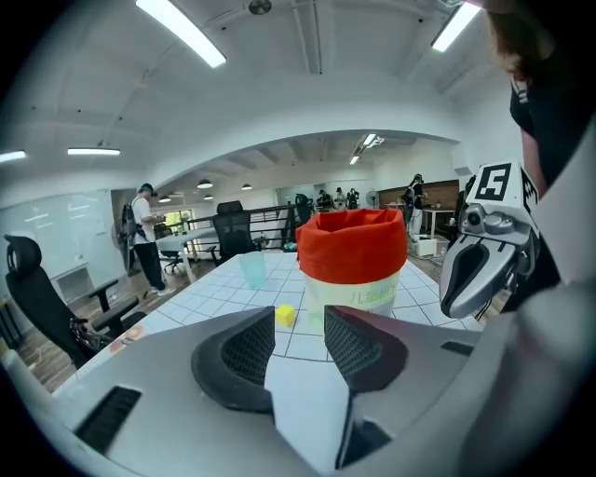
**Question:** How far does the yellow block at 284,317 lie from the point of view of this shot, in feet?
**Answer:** 0.8

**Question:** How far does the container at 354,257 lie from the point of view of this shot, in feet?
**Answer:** 0.5

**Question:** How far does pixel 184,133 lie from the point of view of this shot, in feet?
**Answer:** 7.1

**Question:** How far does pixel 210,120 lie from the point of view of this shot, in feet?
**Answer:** 6.7

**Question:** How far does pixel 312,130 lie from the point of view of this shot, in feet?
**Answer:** 6.4

